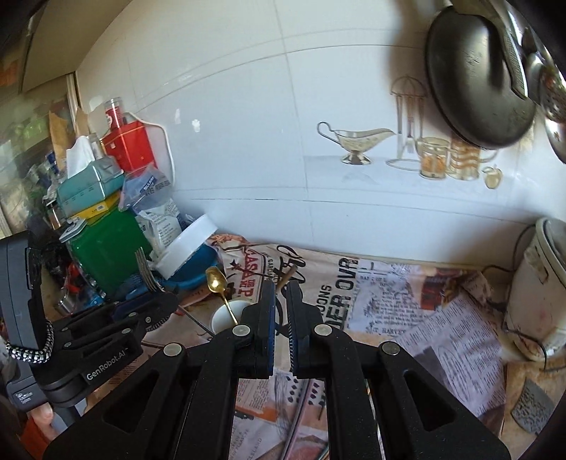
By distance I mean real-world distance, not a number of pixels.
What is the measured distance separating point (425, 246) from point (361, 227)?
0.490 feet

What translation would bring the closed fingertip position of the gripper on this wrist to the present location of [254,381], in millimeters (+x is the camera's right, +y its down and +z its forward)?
(-39, 217, 183)

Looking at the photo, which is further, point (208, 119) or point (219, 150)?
point (219, 150)

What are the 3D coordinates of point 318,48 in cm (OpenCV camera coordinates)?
(6.7, -29.6, 25.1)

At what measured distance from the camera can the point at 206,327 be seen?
0.419 metres

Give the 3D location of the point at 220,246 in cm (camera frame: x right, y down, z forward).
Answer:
(-13.2, 3.0, 50.4)

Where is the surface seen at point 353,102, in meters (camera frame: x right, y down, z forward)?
(0.124, -0.211, 0.291)

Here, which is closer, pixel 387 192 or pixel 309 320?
pixel 309 320

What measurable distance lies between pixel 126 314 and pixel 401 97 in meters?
0.444

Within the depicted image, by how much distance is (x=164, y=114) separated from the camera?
0.428 metres

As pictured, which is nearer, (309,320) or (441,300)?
(309,320)

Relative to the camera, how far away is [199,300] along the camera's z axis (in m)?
0.457

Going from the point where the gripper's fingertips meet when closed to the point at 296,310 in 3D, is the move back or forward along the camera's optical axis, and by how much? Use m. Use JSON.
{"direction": "back", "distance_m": 0.035}

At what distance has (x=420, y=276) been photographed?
1.349ft

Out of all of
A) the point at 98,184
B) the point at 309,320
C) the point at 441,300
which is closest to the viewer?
the point at 309,320

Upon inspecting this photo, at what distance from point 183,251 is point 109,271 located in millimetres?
223

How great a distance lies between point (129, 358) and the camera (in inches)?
3.50

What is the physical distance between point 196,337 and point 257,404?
7.69 inches

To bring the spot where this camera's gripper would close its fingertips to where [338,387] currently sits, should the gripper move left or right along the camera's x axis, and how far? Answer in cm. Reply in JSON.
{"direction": "right", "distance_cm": 1.6}

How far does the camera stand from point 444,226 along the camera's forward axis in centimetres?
34.0

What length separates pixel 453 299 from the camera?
13.51 inches

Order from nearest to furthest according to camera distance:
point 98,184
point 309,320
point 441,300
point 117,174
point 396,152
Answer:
point 309,320
point 396,152
point 441,300
point 98,184
point 117,174

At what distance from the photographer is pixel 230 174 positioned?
46.9 cm

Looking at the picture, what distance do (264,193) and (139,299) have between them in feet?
1.146

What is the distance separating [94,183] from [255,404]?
57.8 centimetres

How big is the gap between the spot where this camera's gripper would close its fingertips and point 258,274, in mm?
409

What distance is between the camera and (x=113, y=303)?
15.4cm
